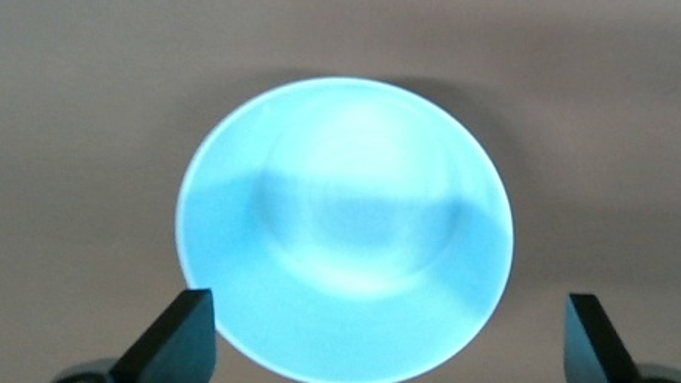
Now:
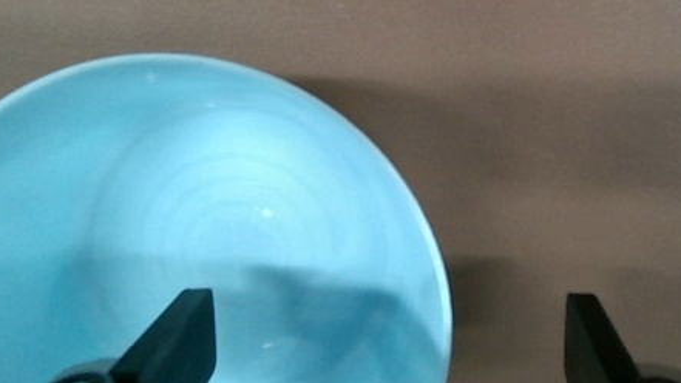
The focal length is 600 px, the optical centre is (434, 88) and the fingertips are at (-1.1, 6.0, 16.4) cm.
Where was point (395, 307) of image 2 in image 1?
[473, 212]
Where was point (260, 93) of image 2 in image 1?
[374, 92]
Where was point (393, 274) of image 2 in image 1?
[470, 190]
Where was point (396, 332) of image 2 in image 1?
[476, 228]
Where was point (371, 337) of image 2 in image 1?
[456, 232]
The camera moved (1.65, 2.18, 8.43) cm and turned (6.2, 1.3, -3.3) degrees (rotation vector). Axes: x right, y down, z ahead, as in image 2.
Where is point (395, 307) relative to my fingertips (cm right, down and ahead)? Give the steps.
Match in image 1: (473, 212)
Lens distortion: small
Without the rotation = (473, 212) rotated by (-6.2, -1.3, 3.3) degrees = (451, 283)
Shift in x = 451 − 395 = 56 px
Pixels from centre = 451 − 434 = 17 px
Depth = (focal length × move right − pixels from centre × move ahead) / shift = (600 × 1.65 − 17 × 8.43) / 56 = (990 − 143.31) / 56 = 846.69 / 56 = 15.1 cm
Right of the camera = (x − centre x) × depth / focal length = (395 − 434) × 15.1 / 600 = -1.0 cm
Down from the camera = (y − centre y) × depth / focal length = (307 − 88) × 15.1 / 600 = 5.5 cm
Offset = (right, down, depth) − fingertips = (-1.0, 5.5, 15.1) − (-1.1, 6.0, 16.4) = (0.1, -0.5, -1.3) cm
If I closed now, would that point be between the fingertips? yes
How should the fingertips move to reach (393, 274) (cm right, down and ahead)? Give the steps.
Match in image 1: (470, 190)
Lens distortion: small
Without the rotation = (470, 190) rotated by (-6.2, -1.3, 3.3) degrees = (449, 260)
Shift in x = 449 − 393 = 56 px
Pixels from centre = 449 − 434 = 15 px
Depth = (focal length × move right − pixels from centre × move ahead) / shift = (600 × 1.65 − 15 × 8.43) / 56 = (990 − 126.45) / 56 = 863.55 / 56 = 15.4 cm
Right of the camera = (x − centre x) × depth / focal length = (393 − 434) × 15.4 / 600 = -1.1 cm
Down from the camera = (y − centre y) × depth / focal length = (274 − 88) × 15.4 / 600 = 4.8 cm
Offset = (right, down, depth) − fingertips = (-1.1, 4.8, 15.4) − (-1.1, 6.0, 16.4) = (0.0, -1.2, -1.0) cm
If I closed now, would that point be between the fingertips? maybe
